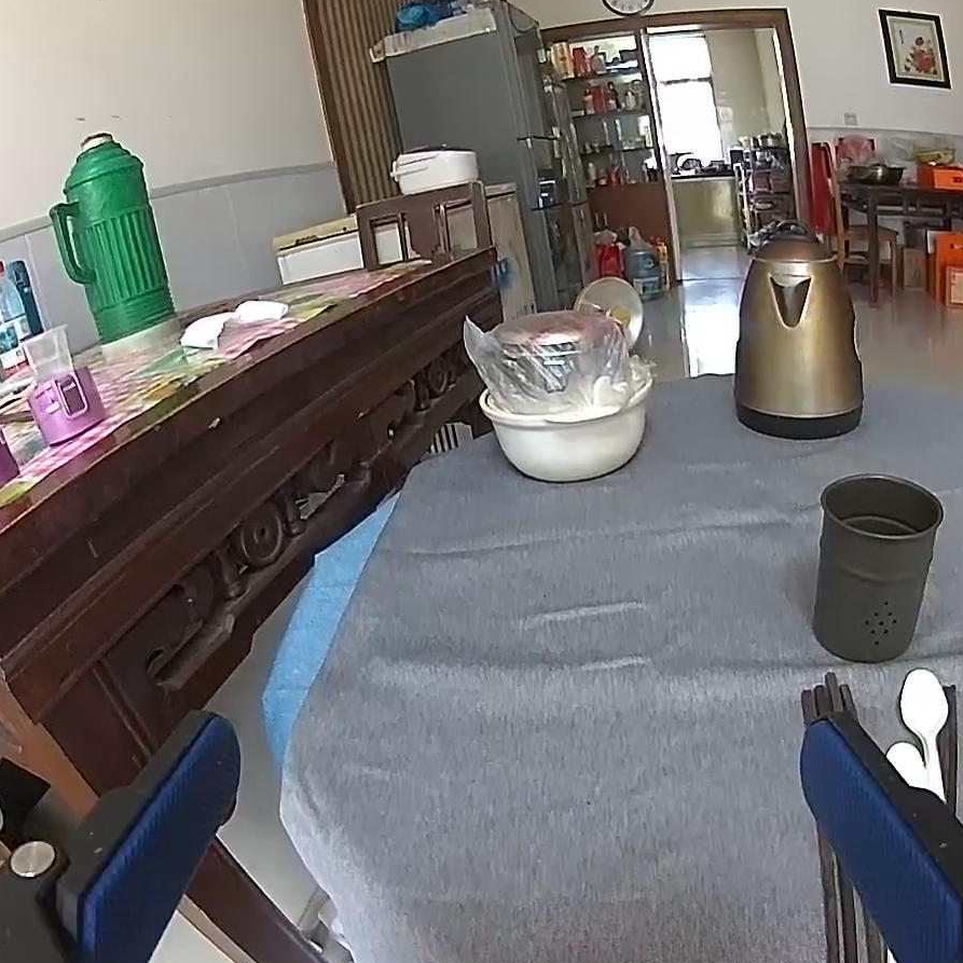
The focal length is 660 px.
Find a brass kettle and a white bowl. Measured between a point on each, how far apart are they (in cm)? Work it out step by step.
Brass kettle: pixel (795, 377), depth ≈ 67.2 cm
White bowl: pixel (555, 451), depth ≈ 67.3 cm
Offset in the image plane ≈ 28.1 cm
Depth offset = 67.3 - 67.2 = 0.1 cm
Straight-line distance = √(offset in the image plane² + depth offset²) = √(28.1² + 0.1²) = 28.1 cm
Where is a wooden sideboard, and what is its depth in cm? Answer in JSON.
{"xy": [52, 631], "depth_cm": 33.6}
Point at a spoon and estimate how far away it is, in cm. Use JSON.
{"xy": [921, 693], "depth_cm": 36.2}
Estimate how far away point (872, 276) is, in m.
3.496
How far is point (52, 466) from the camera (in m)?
0.397
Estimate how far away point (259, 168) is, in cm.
187.3
